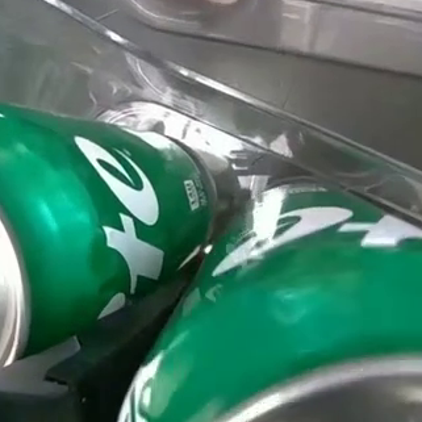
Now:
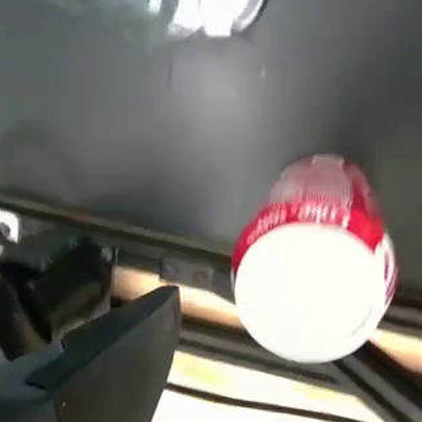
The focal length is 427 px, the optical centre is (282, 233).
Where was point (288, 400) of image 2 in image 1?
out of view
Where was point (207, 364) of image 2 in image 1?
out of view
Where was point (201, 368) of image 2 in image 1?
out of view
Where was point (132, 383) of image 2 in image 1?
on the gripper
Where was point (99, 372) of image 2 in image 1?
on the gripper
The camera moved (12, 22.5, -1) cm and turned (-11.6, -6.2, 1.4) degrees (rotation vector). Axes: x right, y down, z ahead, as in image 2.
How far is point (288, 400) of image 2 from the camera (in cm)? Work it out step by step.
In image 1: out of view, so can't triangulate
Depth: about 31.5 cm
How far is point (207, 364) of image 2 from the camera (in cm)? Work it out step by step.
In image 1: out of view, so can't triangulate
Depth: about 30.6 cm
